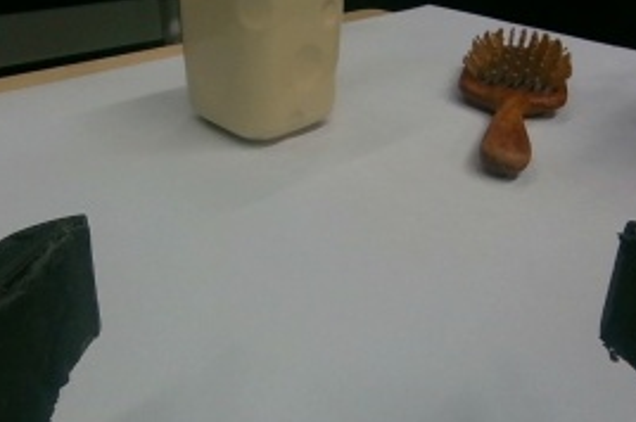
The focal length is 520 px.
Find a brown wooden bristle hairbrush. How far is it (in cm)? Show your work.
Location: (516, 72)
Endpoints: (464, 93), (553, 110)
Size in pixels = sqrt((553 - 464)**2 + (110 - 93)**2) = 91 px
Physical size ~ 6.6 cm
Distance = focal length * physical size / size in pixels = 520 * 6.6 / 91 = 37.7 cm
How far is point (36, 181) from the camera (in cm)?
28.9
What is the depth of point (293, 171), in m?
0.308
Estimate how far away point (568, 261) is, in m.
0.245
